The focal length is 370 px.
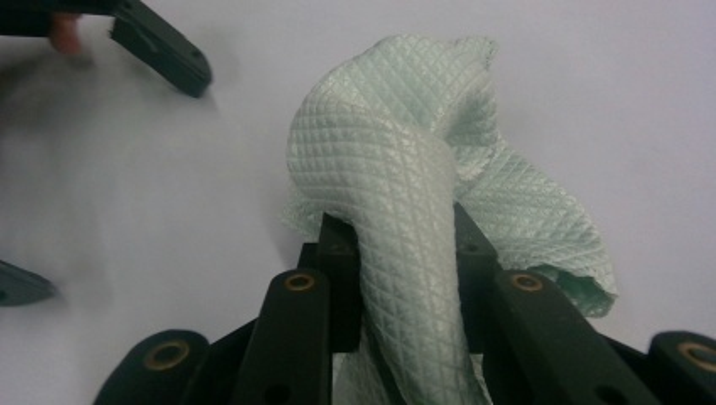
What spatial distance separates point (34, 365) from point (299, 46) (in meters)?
0.162

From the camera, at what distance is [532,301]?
0.063 metres

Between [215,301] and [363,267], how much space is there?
0.249 ft

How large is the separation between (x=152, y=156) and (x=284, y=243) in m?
0.072

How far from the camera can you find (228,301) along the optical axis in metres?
0.125

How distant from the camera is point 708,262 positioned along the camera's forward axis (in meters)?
0.124

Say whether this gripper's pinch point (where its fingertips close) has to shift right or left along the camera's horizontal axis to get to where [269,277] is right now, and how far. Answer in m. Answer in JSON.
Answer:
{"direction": "left", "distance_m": 0.040}

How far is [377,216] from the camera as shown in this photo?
0.071 meters

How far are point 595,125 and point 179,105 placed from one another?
0.180 meters

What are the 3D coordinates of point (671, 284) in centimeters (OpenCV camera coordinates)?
(10.4, 2.7, 12.1)

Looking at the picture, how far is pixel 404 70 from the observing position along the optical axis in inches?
3.30

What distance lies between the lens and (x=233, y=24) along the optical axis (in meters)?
0.189

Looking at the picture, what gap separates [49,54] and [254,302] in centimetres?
17.3

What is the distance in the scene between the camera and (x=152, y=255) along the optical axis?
0.134 meters

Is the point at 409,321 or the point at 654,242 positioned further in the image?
the point at 654,242

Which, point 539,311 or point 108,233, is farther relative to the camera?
point 108,233

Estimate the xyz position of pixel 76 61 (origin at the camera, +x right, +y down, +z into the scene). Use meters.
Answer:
(-0.140, -0.070, 0.181)

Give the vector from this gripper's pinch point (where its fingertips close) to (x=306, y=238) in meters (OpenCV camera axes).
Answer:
(-0.027, 0.007, 0.019)

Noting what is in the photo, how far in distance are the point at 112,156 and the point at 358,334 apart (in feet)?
0.453

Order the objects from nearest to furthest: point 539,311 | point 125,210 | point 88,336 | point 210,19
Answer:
point 539,311 < point 88,336 < point 125,210 < point 210,19

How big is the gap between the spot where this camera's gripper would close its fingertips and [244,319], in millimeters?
58

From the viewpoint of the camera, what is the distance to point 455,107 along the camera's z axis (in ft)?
0.275

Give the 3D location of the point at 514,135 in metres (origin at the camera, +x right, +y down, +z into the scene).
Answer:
(0.064, -0.027, 0.150)

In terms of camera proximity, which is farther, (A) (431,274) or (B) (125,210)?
(B) (125,210)

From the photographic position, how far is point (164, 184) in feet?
0.483

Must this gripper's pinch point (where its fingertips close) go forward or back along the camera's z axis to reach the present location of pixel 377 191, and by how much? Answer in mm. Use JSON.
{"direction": "back", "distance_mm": 40}

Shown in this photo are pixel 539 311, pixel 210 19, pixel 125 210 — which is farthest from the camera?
pixel 210 19
